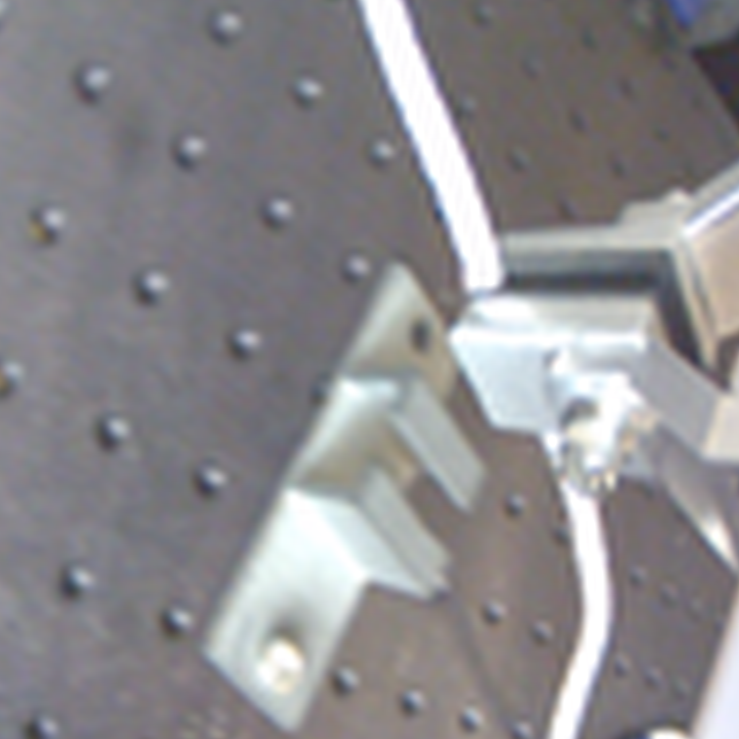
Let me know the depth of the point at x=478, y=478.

19.2 cm

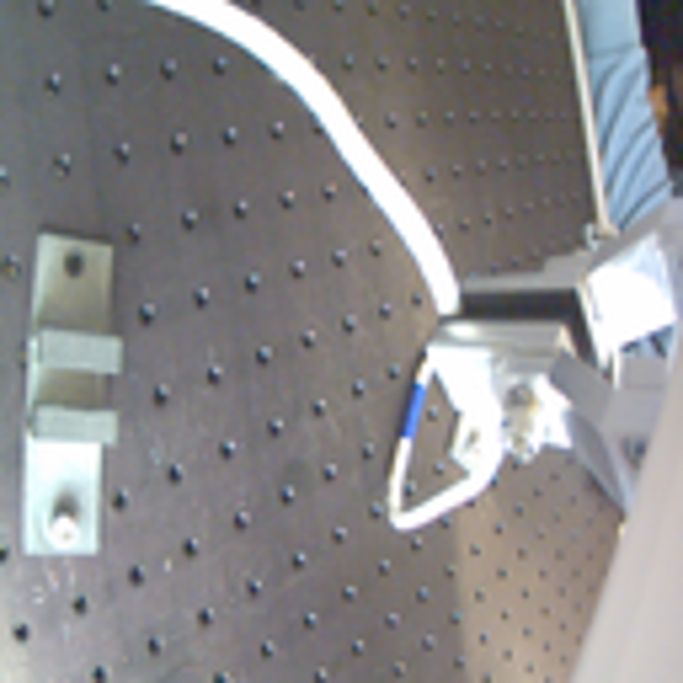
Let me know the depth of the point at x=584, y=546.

42.2 cm

